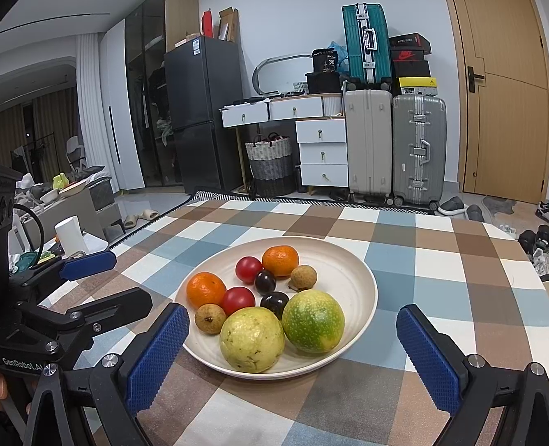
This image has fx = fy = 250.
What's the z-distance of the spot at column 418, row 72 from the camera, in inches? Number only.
54.6
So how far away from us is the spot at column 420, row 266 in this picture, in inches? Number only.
11.6
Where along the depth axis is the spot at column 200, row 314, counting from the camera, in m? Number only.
0.233
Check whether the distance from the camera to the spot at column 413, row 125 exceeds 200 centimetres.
No
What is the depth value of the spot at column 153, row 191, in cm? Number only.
319.0
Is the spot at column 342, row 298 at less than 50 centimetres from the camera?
Yes
